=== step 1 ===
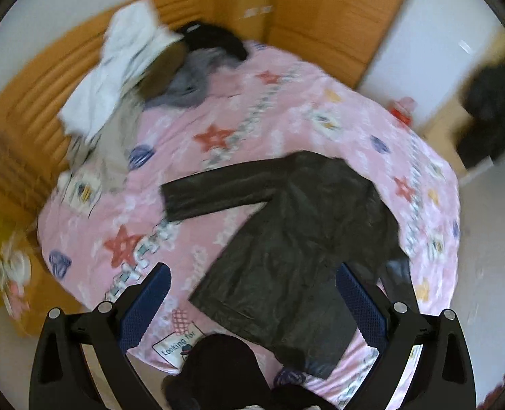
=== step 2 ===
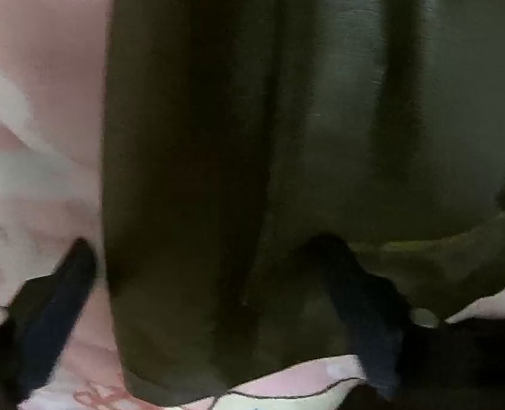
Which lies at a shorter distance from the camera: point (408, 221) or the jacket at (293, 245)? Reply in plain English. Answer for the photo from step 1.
For point (408, 221) versus the jacket at (293, 245), closer to the camera is the jacket at (293, 245).
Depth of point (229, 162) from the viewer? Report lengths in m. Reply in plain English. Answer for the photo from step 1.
Seen from the camera, point (229, 162) lies at a depth of 0.744 m.
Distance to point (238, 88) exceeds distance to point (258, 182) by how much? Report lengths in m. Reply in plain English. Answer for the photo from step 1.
The depth gap between point (258, 182) and the farther point (238, 88) is 0.198 m.
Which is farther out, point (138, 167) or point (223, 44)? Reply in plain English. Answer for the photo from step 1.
Comparing point (138, 167) with point (223, 44), the object at greater depth is point (223, 44).
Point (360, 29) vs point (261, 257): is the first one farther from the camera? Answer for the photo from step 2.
no
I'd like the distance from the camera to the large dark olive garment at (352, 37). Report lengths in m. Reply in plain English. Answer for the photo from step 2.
Relative to the camera, the large dark olive garment at (352, 37) sits at a depth of 0.091 m.
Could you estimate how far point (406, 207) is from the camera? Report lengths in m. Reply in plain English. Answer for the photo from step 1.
Relative to the camera, point (406, 207) sits at a depth of 0.792 m.
